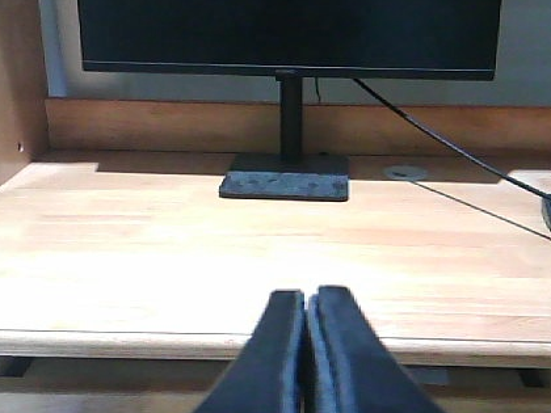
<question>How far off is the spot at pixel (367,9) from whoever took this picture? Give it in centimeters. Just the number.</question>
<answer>80.1</answer>
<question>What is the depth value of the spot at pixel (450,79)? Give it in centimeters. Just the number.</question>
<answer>82.3</answer>
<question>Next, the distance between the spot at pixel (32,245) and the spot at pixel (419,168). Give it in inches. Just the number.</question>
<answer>21.6</answer>
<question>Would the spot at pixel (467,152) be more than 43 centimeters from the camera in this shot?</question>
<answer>Yes</answer>
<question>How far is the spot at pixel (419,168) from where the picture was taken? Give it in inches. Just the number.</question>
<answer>38.1</answer>
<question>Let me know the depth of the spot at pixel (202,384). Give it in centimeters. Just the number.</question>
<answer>60.0</answer>
